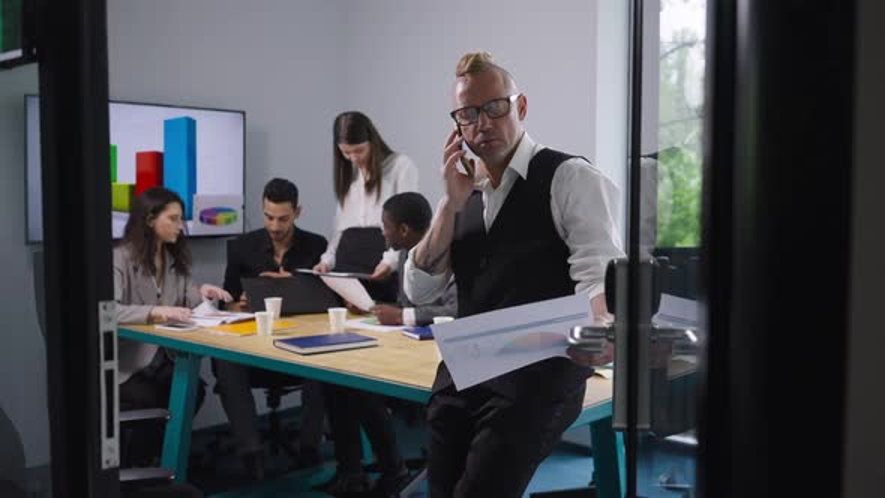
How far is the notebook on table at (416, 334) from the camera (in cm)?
313.6
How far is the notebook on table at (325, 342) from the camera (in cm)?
293.6
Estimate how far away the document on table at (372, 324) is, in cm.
341.6
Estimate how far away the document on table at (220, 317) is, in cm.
365.9
